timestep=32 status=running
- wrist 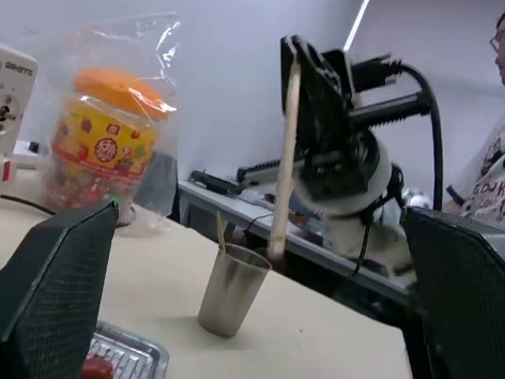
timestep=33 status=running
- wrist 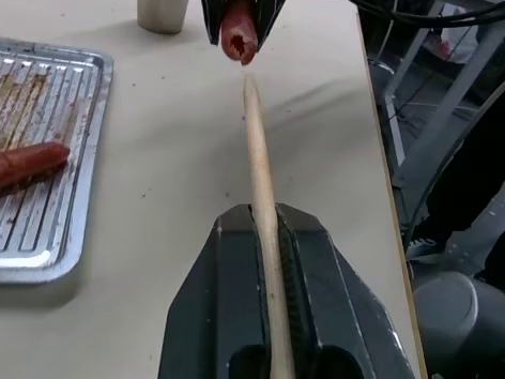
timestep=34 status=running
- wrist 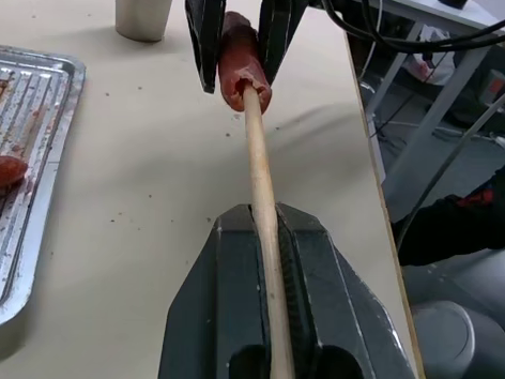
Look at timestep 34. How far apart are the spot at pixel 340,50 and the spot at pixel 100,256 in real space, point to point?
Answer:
42.3 cm.
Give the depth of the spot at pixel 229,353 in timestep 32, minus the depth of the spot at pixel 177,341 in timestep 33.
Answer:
35.0 cm.
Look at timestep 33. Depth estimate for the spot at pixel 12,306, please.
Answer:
16.4 cm.
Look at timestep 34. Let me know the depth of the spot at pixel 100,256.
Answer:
18.3 cm.
